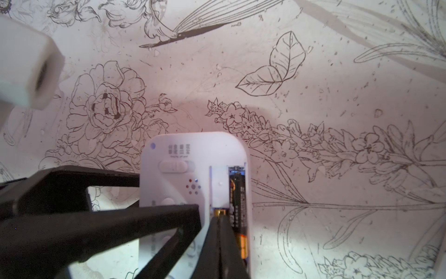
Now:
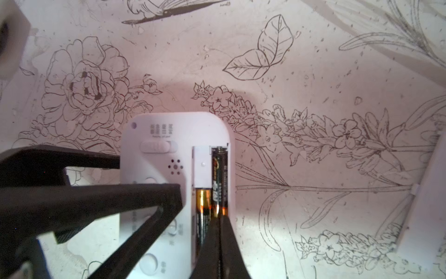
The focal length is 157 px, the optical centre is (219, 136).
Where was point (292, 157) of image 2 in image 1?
[310, 173]
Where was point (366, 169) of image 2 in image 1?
[392, 185]
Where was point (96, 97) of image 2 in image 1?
[115, 117]
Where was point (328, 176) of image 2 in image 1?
[350, 193]
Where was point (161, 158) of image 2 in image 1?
[179, 178]
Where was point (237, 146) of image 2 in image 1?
[252, 162]
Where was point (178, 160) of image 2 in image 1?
[196, 180]
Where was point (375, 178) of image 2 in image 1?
[403, 195]
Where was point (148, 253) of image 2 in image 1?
[169, 276]
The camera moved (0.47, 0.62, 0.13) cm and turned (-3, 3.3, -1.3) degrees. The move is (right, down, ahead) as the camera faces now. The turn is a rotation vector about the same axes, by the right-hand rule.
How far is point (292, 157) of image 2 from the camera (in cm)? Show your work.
Match in image 1: (310, 173)
Lens distortion: small
With the camera's turn undone = (310, 173) rotated by (3, -3.3, 1.3) degrees = (297, 165)
Disparity in y = 165 - 157 = 8 px, too small to triangulate
Depth ~ 13.3 cm
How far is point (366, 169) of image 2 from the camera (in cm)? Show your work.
Match in image 1: (392, 185)
Lens distortion: small
With the camera's turn undone = (392, 185) rotated by (3, -3.3, 1.3) degrees = (370, 177)
Disparity in y = 177 - 169 = 8 px, too small to triangulate
Depth ~ 12.4 cm
